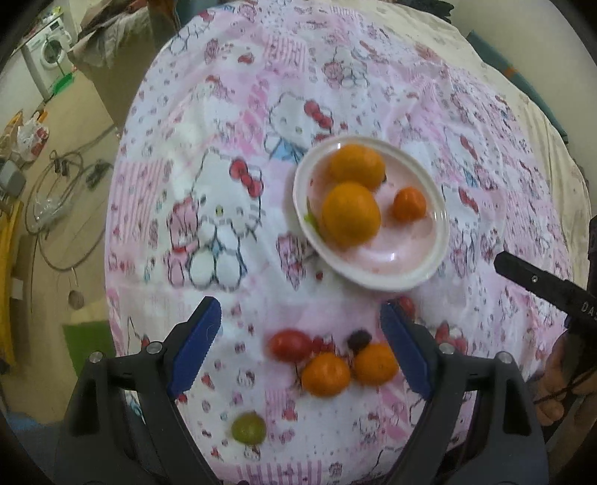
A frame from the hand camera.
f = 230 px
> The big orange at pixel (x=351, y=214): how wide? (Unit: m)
0.056 m.
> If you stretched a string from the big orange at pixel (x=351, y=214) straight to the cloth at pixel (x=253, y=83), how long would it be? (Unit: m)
0.250 m.
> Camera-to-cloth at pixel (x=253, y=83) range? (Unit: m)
0.278 m.
